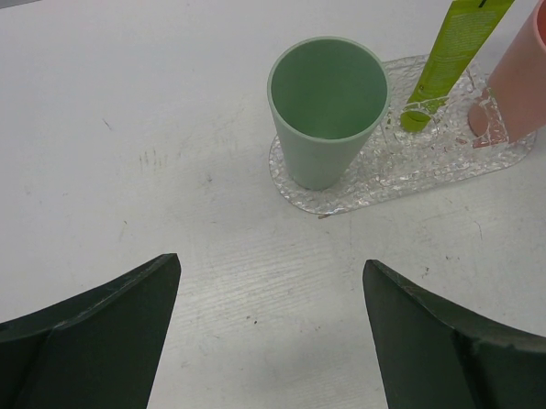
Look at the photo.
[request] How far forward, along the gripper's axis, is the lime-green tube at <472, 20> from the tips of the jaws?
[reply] Estimated 189 mm.
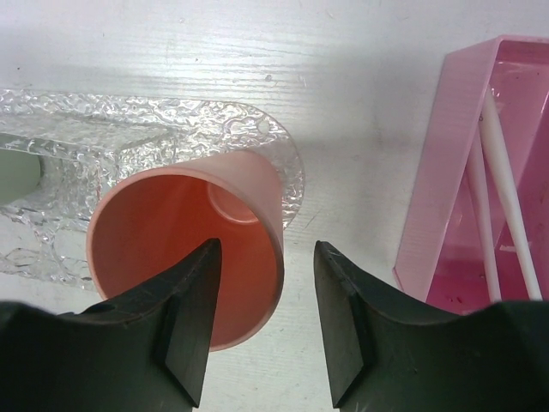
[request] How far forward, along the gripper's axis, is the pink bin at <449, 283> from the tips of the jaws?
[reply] Estimated 36 mm.
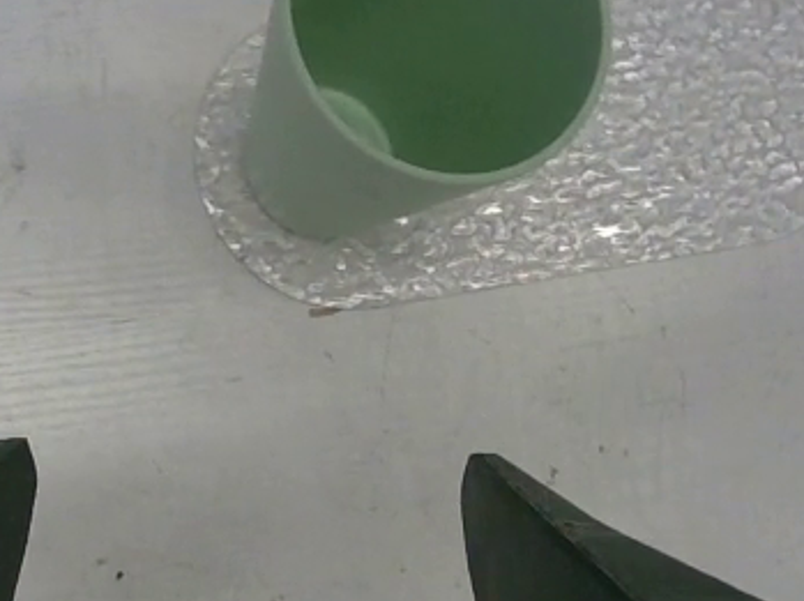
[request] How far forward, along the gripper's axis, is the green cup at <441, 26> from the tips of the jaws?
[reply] Estimated 184 mm.
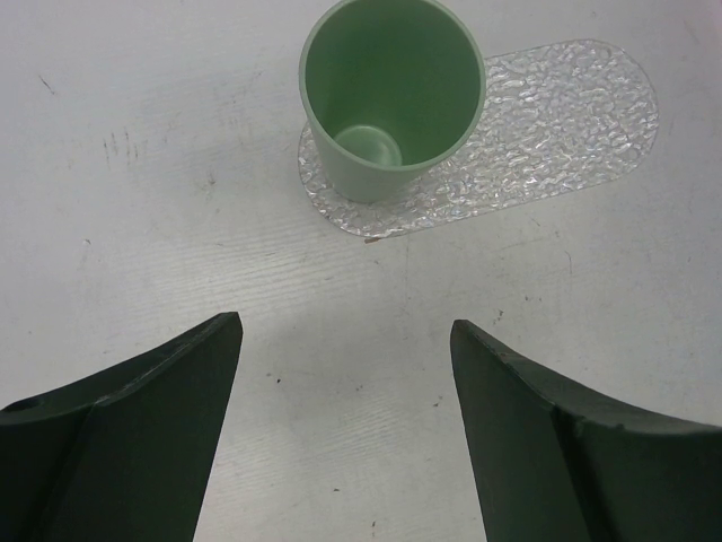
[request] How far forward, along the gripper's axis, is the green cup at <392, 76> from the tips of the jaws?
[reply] Estimated 180 mm.
